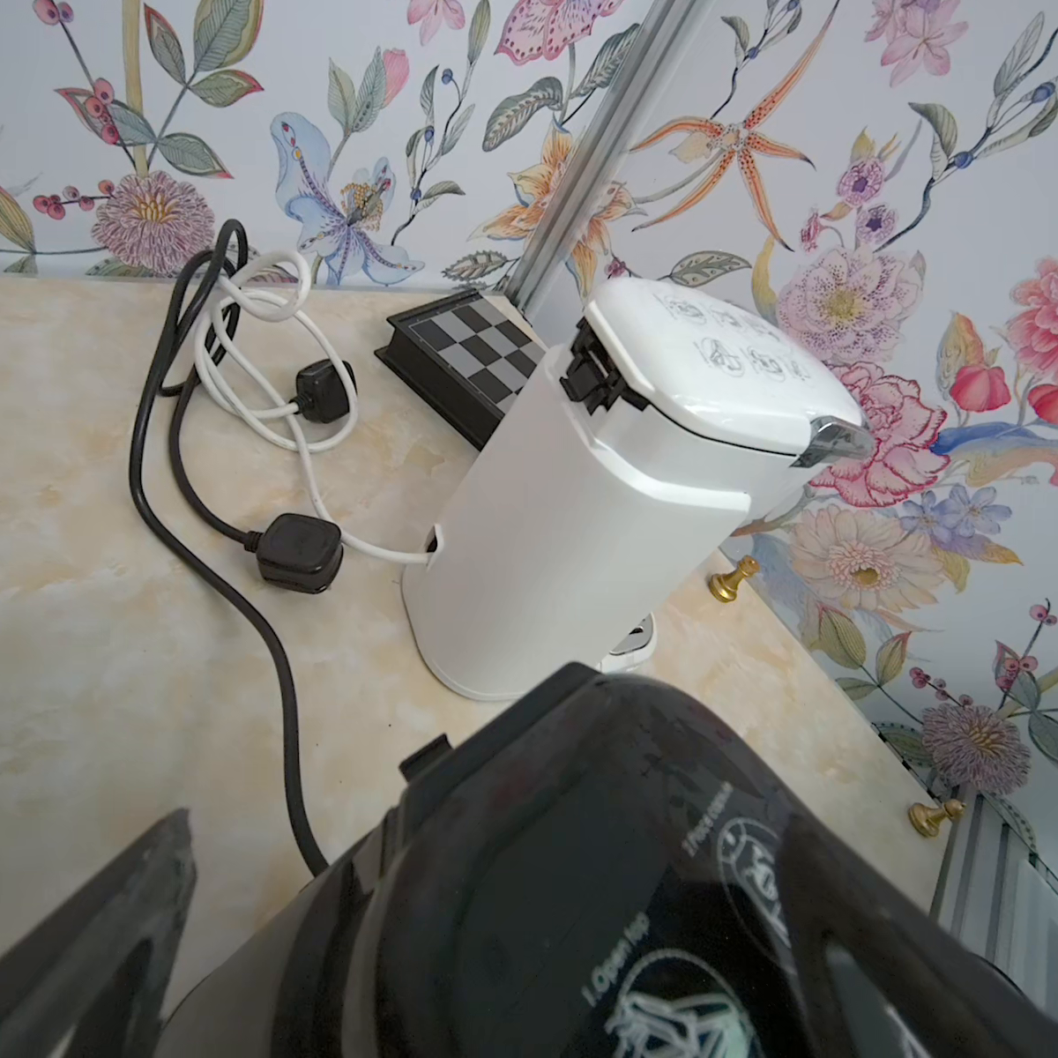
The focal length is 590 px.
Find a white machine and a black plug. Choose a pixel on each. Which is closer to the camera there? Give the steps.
White machine: at (674, 424), depth: about 24.9 cm
Black plug: at (298, 553), depth: about 34.1 cm
Depths: 24.9 < 34.1
Closer: white machine
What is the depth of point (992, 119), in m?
0.49
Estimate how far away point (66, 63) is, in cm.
37.6
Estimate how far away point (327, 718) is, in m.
0.33
